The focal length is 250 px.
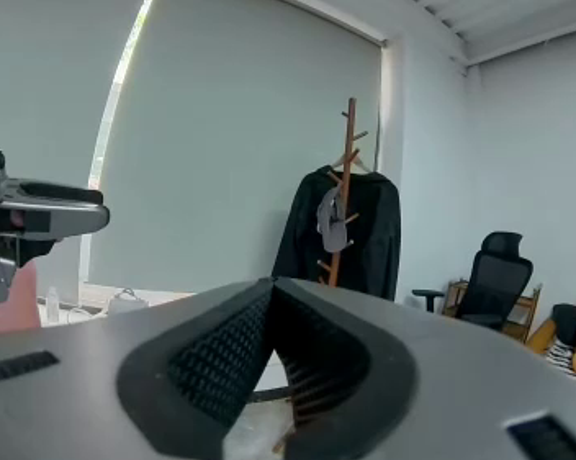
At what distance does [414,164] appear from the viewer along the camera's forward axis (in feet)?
5.691

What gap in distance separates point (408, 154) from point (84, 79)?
2207 mm

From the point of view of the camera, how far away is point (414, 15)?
146.9cm

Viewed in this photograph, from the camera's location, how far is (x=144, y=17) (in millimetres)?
998

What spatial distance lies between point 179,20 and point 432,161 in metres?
2.160

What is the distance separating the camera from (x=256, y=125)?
1.427m

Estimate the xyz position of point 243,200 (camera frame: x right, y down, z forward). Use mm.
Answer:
(-272, -173, 1480)

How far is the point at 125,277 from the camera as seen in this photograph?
1281 millimetres

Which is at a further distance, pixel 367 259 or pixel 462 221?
pixel 462 221

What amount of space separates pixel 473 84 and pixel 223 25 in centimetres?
252.1

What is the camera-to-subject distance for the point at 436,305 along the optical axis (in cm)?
203.2

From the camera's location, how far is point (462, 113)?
1998mm

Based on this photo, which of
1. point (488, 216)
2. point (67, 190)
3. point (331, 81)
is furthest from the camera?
point (488, 216)

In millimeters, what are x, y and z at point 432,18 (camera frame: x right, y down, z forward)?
(1403, -1835, 1564)

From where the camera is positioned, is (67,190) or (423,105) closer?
(67,190)

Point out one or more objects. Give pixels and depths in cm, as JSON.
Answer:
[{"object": "stand", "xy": [351, 144], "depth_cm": 112.0}, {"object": "coat", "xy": [372, 230], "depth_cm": 108.4}]

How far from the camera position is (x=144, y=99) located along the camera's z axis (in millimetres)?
1129

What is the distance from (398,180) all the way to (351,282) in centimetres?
94.9
